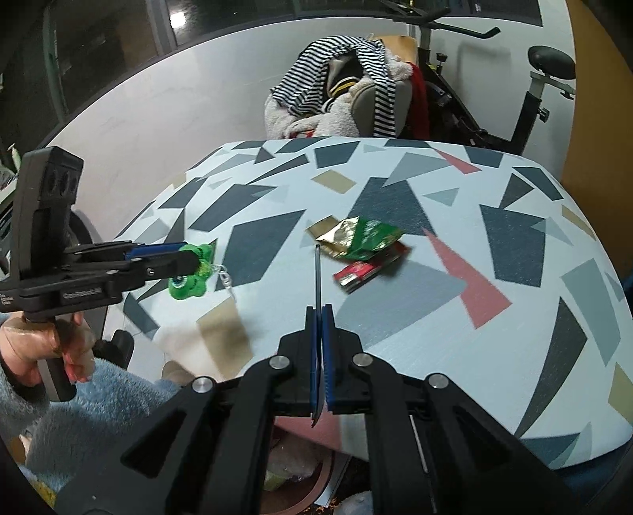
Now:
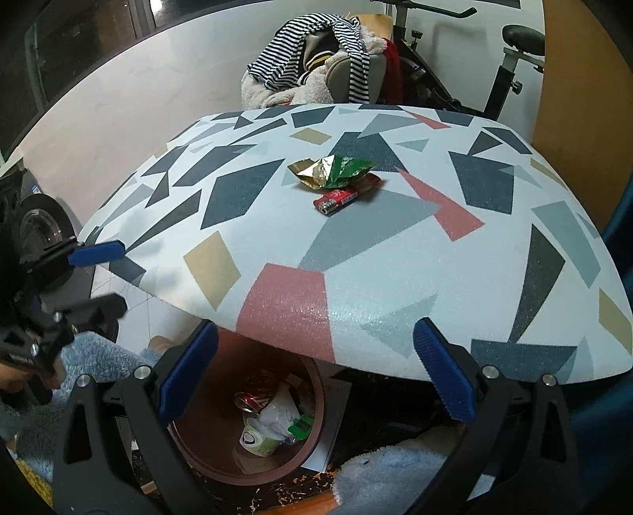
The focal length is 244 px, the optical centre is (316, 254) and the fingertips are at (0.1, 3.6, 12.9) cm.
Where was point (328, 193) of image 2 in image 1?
[350, 265]
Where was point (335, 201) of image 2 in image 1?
[357, 276]
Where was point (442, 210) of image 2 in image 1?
[469, 289]
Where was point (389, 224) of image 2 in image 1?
[412, 306]
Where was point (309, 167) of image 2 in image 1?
[330, 230]
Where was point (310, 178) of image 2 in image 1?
[331, 244]
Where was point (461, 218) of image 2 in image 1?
[488, 298]
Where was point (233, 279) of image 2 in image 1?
[246, 359]
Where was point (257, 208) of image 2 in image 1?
[274, 274]
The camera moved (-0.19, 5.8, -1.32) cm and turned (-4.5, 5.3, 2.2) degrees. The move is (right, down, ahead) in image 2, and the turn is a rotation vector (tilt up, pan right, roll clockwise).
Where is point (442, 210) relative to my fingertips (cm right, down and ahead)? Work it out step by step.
Match in image 1: (469, 289)
Lens distortion: too large to triangulate
Depth ≈ 23.2 cm
Right of the camera ≈ 13.4 cm
Down from the camera ≈ -4.6 cm
Offset = (right, down, depth) - fingertips = (13.4, -4.6, 23.2) - (0.1, 3.6, 12.9) = (13.3, -8.2, 10.3) cm
Is that point where the fingertips would close? no
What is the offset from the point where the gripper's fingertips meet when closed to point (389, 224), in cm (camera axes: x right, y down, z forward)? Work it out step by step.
Match in image 1: (412, 306)
Lens distortion: too large to triangulate
Depth ≈ 23.1 cm
Right of the camera ≈ 7.1 cm
Down from the camera ≈ -3.0 cm
Offset = (right, down, depth) - fingertips = (7.1, -3.0, 23.1) - (0.1, 3.6, 12.9) = (7.0, -6.6, 10.2) cm
Is that point where the fingertips would close? no
